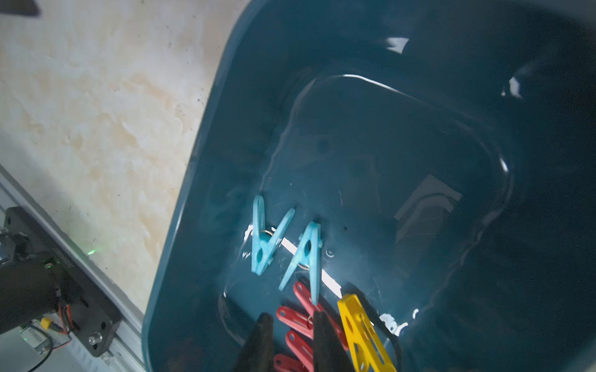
Find the distance between the point at <456, 13> and the camera.
3.0 inches.
Compute the depth of the point at <506, 20> in camera coordinates.
I'd estimate 2.8 inches.
the depth at the point at <435, 261>?
Approximately 5.1 inches.
Can you tell if the point at <187, 345> is more than 2.9 inches away from the camera? Return a boolean.
true
From where this photo was taken, how far away is the point at <447, 159>?
Depth: 4.7 inches.
What's the depth of the point at <323, 216> in this frame?
It's about 5.9 inches away.
From where this photo was taken, how far away is the point at <384, 233>?
Maybe 5.4 inches.
